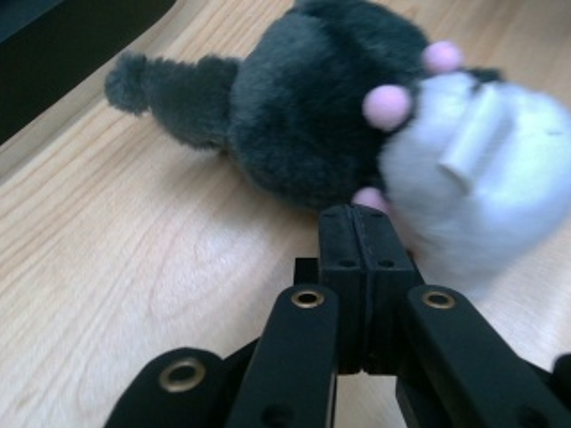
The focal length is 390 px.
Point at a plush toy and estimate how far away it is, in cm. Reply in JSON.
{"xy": [484, 154], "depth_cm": 8.6}
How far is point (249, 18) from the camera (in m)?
0.179
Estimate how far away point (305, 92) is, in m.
0.103
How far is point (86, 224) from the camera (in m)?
0.131
